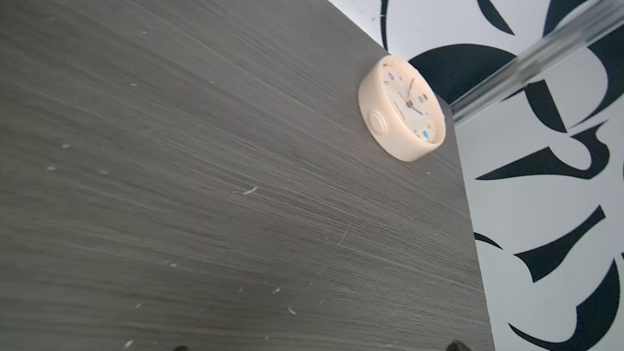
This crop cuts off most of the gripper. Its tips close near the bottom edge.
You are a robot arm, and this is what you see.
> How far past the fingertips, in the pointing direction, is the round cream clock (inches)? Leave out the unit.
9.9
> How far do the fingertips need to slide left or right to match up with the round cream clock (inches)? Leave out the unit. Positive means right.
3.5
